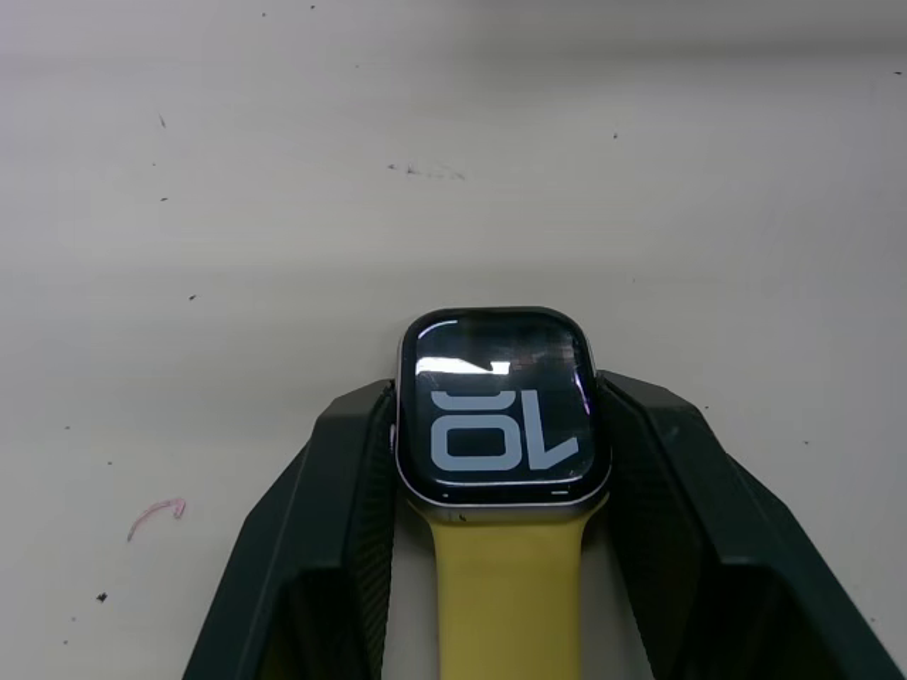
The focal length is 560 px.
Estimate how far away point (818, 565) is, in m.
0.059
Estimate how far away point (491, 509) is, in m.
0.083
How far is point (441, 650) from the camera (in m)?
0.081
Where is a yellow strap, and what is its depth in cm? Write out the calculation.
Pixel: (508, 577)
Opposite edges: (439, 604), (578, 596)
Apparent size = √((578 - 439)² + (604 - 596)²) = 139 px
Physical size ≈ 2.0 cm
Distance from the camera = focal length × physical size / apparent size = 560 × 2.0 / 139 = 8.1 cm
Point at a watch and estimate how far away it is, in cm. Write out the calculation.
Pixel: (502, 446)
Opposite edges: (407, 493), (607, 493)
Apparent size = 607 - 407 = 200 px
Physical size ≈ 3.0 cm
Distance from the camera = focal length × physical size / apparent size = 560 × 3.0 / 200 = 8.4 cm
